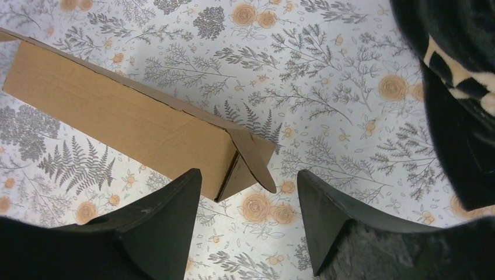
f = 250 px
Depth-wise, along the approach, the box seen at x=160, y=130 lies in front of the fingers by 64 mm.
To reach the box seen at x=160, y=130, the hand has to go left.
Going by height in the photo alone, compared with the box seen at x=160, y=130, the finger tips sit lower.
